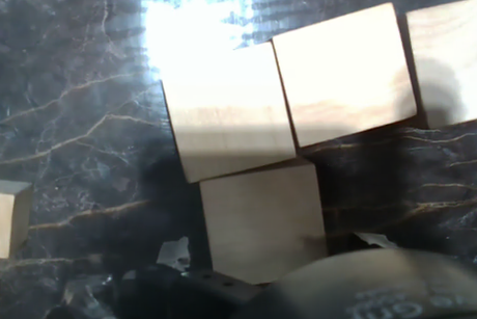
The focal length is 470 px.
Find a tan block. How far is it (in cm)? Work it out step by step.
Pixel: (224, 92)
Edges: (214, 53), (241, 171)
Apparent size = sqrt((241 - 214)^2 + (171 - 53)^2) = 121 px
Actual size ≈ 5.0 cm
Distance from the camera = focal length * actual size / apparent size = 470 * 5.0 / 121 = 19.4 cm
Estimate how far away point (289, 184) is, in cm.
19.8
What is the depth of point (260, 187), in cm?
19.8
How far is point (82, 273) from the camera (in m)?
0.252
